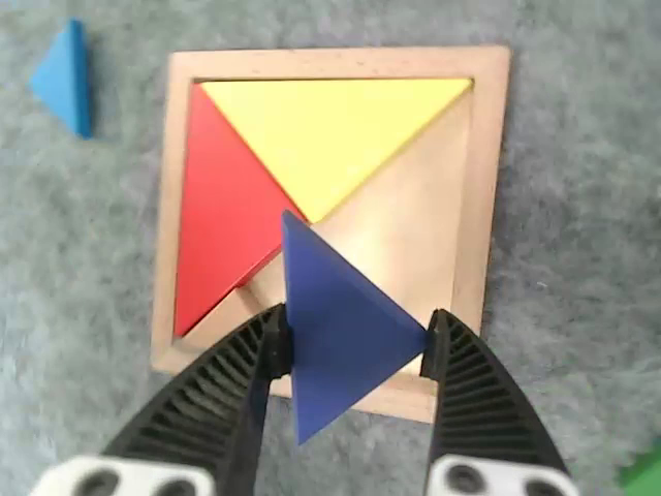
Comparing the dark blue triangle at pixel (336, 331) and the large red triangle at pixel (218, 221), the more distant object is the large red triangle.
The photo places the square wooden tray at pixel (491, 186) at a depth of 15.0 centimetres.
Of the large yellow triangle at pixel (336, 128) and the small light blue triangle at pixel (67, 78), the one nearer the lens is the large yellow triangle.
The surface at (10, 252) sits 21.2 centimetres from the camera.
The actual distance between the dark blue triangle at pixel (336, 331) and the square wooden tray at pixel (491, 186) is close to 7.3 centimetres.
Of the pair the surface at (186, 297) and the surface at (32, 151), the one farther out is the surface at (32, 151).
